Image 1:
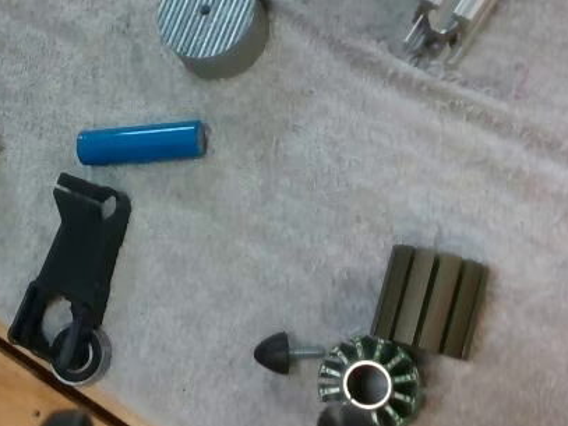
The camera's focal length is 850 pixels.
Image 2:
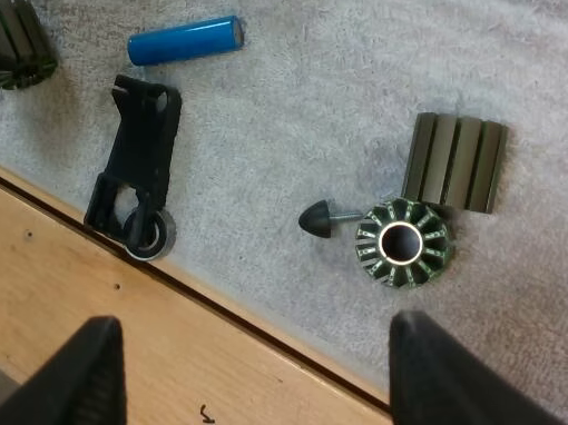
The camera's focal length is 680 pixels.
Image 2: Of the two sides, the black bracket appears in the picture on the left.
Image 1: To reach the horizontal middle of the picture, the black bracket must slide right.
